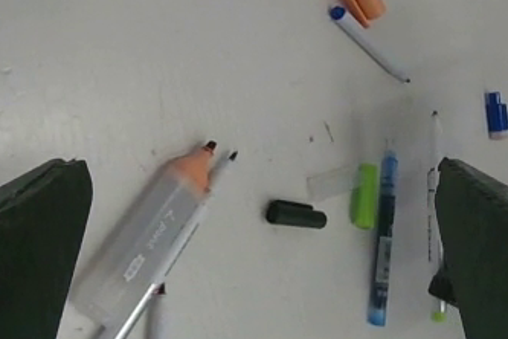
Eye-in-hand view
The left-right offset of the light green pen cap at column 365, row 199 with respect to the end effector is 6.7 cm to the right.
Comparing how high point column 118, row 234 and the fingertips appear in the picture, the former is lower.
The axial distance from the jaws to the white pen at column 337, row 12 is 21.0 cm.
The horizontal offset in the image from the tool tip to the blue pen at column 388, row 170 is 8.7 cm to the right.
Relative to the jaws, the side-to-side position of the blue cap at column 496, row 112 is 19.6 cm to the right.
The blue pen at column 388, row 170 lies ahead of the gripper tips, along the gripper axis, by 14.5 cm.
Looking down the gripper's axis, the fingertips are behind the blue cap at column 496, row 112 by 23.1 cm.
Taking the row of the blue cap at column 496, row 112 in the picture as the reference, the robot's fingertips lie below it.
